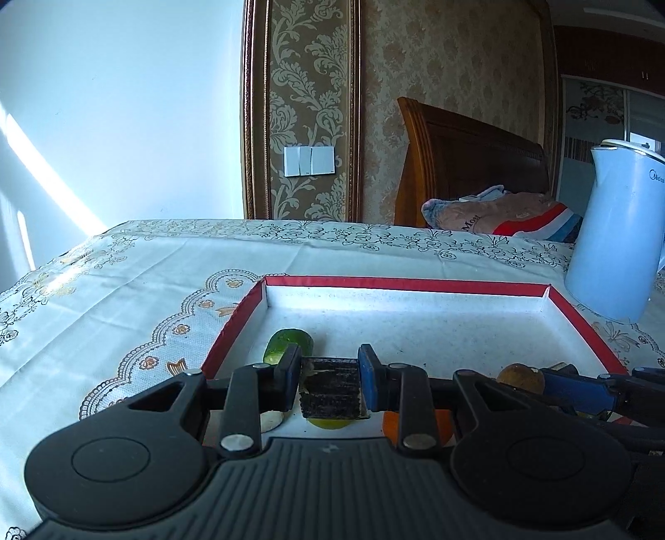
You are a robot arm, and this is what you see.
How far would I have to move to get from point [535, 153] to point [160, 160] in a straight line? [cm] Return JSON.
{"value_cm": 246.0}
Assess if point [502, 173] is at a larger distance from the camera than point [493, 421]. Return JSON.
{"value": true}
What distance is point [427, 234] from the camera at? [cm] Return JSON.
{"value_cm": 55.0}
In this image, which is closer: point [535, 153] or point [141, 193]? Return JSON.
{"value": "point [141, 193]"}
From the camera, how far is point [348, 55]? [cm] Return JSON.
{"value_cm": 83.9}
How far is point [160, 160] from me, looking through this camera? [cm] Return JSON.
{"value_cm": 71.7}
